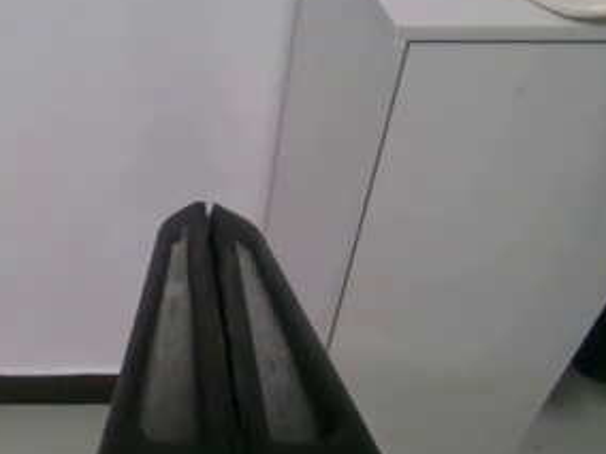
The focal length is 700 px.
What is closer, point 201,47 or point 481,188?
point 481,188

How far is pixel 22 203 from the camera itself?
708 mm

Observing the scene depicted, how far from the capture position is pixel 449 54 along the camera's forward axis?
42.2 cm

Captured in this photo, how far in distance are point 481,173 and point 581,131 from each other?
0.210 feet

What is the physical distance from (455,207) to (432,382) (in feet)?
0.670

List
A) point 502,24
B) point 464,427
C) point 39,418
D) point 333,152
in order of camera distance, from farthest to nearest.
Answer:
1. point 39,418
2. point 464,427
3. point 333,152
4. point 502,24

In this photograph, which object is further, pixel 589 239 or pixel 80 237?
pixel 80 237

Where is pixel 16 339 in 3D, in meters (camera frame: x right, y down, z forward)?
(-0.367, 0.145, 0.830)

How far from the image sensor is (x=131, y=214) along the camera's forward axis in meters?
0.748

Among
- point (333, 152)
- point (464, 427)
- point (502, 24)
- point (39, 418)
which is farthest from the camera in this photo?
point (39, 418)

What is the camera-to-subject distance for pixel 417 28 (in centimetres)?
40.9

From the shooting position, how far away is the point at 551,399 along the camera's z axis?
937 mm

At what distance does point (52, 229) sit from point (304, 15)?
0.353 metres

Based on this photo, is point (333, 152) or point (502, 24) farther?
point (333, 152)

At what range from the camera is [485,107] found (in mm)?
452

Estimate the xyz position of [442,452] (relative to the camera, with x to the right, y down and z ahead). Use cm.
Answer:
(13.6, 22.9, 73.1)

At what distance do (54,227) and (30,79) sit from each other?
0.179 metres

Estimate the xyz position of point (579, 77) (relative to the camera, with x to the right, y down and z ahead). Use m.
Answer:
(0.158, -0.088, 0.456)

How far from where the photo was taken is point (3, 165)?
674 mm

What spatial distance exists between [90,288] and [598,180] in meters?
0.543

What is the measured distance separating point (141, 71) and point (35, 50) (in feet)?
0.335

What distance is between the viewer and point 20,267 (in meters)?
0.759

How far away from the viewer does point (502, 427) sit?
2.343ft
